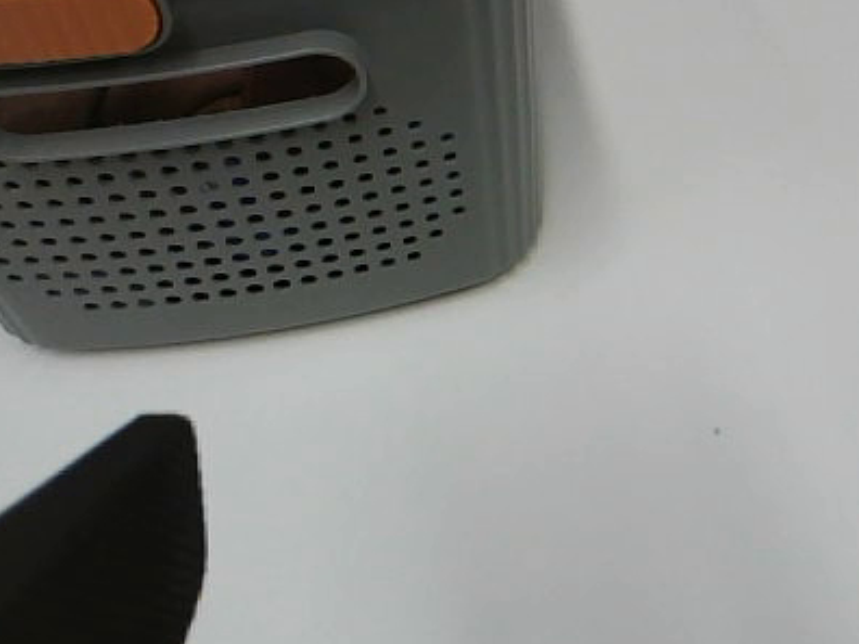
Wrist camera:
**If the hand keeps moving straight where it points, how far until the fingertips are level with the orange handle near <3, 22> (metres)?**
Approximately 0.190 metres.

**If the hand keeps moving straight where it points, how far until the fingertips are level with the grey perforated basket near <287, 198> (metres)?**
Approximately 0.253 metres.

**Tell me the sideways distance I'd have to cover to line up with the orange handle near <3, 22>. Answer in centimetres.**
Probably 14.2 centimetres left.

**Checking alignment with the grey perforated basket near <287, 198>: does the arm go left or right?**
I'm going with left.

